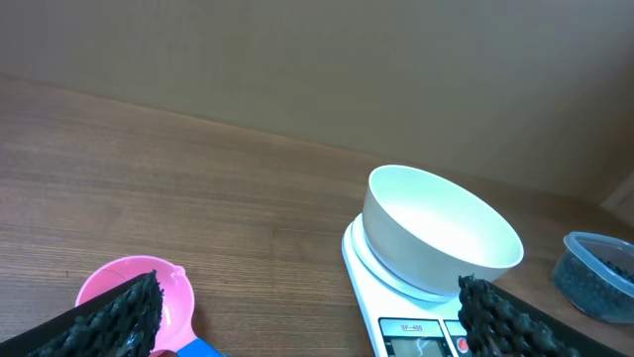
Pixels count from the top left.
<question>Work out how far the gripper fingertips are from the scale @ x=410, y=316.
Options: 24.4 centimetres | 11.8 centimetres</question>
<answer>24.4 centimetres</answer>
<question>Work out how far the gripper fingertips are from the scoop @ x=176, y=340.
Options: 17.2 centimetres | 30.3 centimetres | 9.7 centimetres</question>
<answer>17.2 centimetres</answer>
<question>Work out how far the gripper fingertips are from the white bowl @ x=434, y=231.
Options: 34.2 centimetres | 60.6 centimetres</question>
<answer>34.2 centimetres</answer>
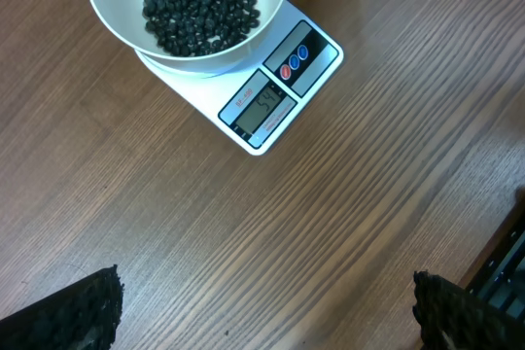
<question>Work out how far the gripper fingertips are from the scale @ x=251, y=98.
Options: 13.5 centimetres | 25.9 centimetres</question>
<answer>25.9 centimetres</answer>
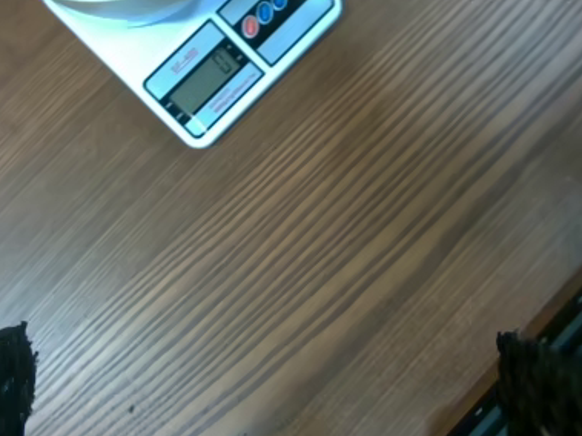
<question>Work out how far the gripper fingertips are from the scale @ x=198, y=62.
Options: 41.5 centimetres | 28.2 centimetres | 61.2 centimetres | 90.1 centimetres</question>
<answer>28.2 centimetres</answer>
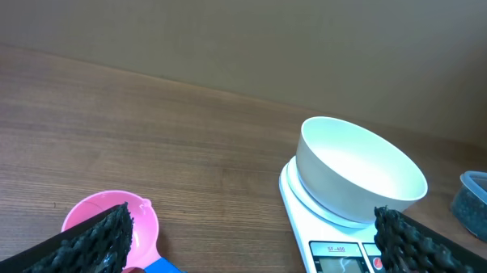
<question>Work out how far the gripper fingertips are from the white bowl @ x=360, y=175.
Options: 18.2 centimetres | 34.3 centimetres | 64.7 centimetres | 9.7 centimetres</question>
<answer>34.3 centimetres</answer>
